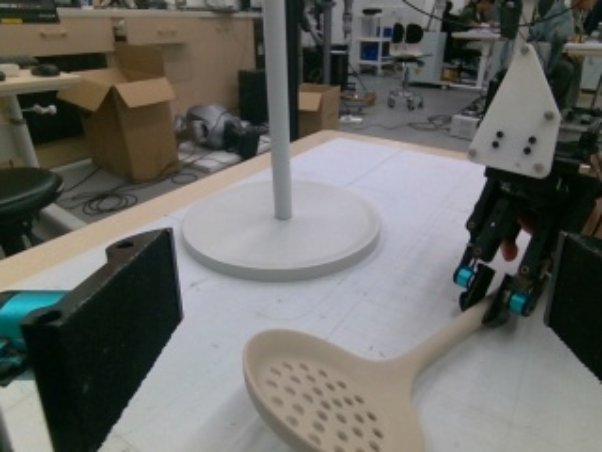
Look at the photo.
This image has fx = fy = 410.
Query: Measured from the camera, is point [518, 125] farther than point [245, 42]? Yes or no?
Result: no
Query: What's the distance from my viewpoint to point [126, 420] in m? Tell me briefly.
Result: The distance between the lens and point [126, 420] is 0.23 meters.
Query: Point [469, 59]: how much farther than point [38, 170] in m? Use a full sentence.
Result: Point [469, 59] sits deeper in the scene than point [38, 170], by 2.91 meters.
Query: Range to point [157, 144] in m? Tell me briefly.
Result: The camera's distance to point [157, 144] comes out to 2.22 meters.
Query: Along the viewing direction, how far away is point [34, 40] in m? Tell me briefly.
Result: The distance between the lens and point [34, 40] is 2.04 meters.
